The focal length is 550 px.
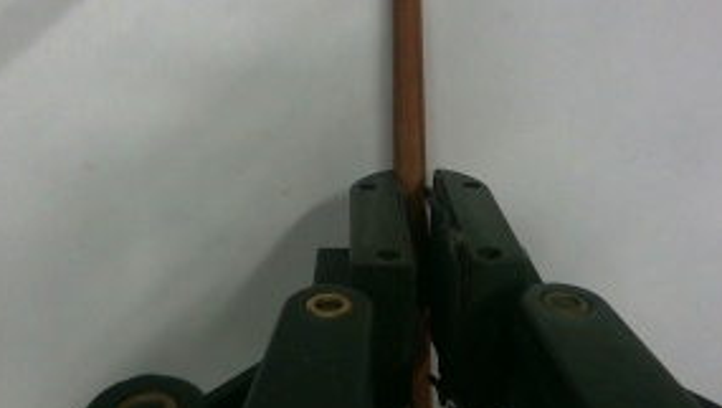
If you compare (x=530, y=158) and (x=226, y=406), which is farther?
(x=530, y=158)

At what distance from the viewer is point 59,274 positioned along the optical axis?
0.115m

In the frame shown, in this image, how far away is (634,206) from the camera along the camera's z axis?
0.113m

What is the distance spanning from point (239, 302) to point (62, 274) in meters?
0.038

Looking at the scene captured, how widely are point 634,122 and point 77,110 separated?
0.392 ft

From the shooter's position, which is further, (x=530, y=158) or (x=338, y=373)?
(x=530, y=158)

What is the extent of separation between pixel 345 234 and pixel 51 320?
0.208 feet

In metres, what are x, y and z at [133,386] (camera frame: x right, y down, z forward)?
(-0.025, 0.020, 0.061)

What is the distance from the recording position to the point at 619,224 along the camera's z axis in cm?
11.2

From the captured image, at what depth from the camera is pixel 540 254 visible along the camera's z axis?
0.112 m

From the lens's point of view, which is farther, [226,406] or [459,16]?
[459,16]

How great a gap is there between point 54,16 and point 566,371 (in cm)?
12.6

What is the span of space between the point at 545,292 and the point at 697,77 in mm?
73

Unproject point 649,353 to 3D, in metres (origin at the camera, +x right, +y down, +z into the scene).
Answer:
(0.033, 0.017, 0.063)

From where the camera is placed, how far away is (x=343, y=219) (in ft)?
0.375

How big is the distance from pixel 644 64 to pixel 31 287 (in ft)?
0.452

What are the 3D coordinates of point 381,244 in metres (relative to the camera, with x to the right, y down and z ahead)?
(0.003, 0.006, 0.080)

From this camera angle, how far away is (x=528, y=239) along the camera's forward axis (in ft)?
0.369

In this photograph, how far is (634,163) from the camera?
0.373 ft

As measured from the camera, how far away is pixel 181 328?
0.113 meters

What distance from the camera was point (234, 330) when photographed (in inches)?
4.41
